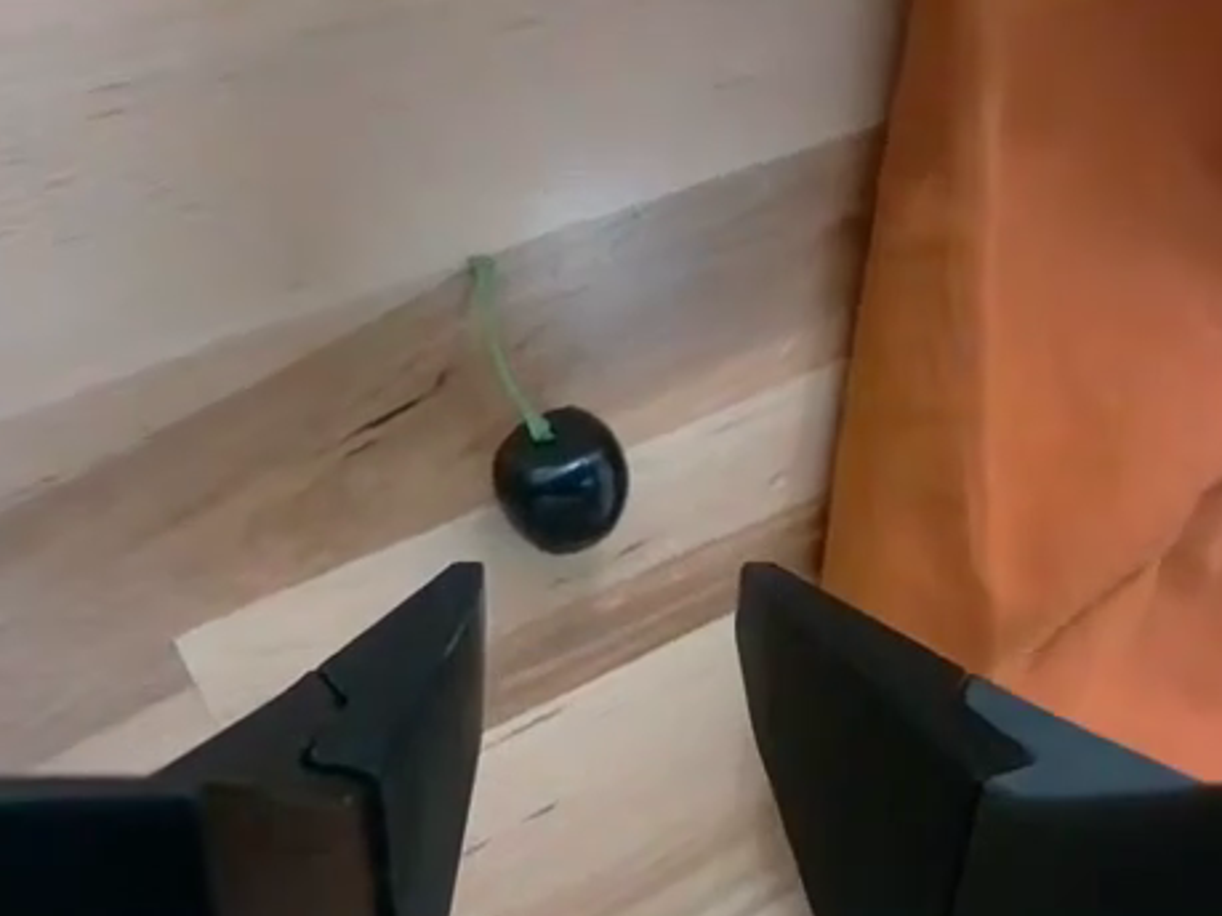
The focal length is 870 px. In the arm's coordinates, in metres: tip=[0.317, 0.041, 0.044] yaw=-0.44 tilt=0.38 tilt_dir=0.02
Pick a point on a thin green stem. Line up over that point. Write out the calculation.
Thin green stem: pixel (480, 264)
Spot straight below the gripper: (516, 520)
Offset right in the image ≈ -0.002 m
Offset up in the image ≈ 0.044 m
Image right, in the arm's axes = (cos(yaw), sin(yaw)) = (cos(-0.44), sin(-0.44)) = (0.905, -0.426)
Image up, in the arm's axes = (-sin(yaw), cos(yaw)) = (0.426, 0.905)
Move = offset right × image right + offset up × image up = -0.002 × (0.905, -0.426) + 0.044 × (0.426, 0.905) = (0.017, 0.041) m
Target = tip + move = (0.317, 0.041) + (0.017, 0.041) = (0.334, 0.082) m
Length of the move = √(0.017² + 0.041²) = 0.044 m
Lined up before moving (within 0.02 m)? 0.044 ≥ 0.02, so no
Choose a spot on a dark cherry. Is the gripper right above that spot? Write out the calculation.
Dark cherry: pixel (563, 477)
Spot straight below the gripper: (516, 520)
Offset right in the image ≈ 0.007 m
Offset up in the image ≈ 0.008 m
Image right, in the arm's axes = (cos(yaw), sin(yaw)) = (cos(-0.44), sin(-0.44)) = (0.905, -0.426)
Image up, in the arm's axes = (-sin(yaw), cos(yaw)) = (0.426, 0.905)
Move = offset right × image right + offset up × image up = 0.007 × (0.905, -0.426) + 0.008 × (0.426, 0.905) = (0.010, 0.004) m
Target = tip + move = (0.317, 0.041) + (0.010, 0.004) = (0.327, 0.045) m
Length of the move = √(0.010² + 0.004²) = 0.011 m
Lined up (within 0.02 m)? 0.011 < 0.02, so yes
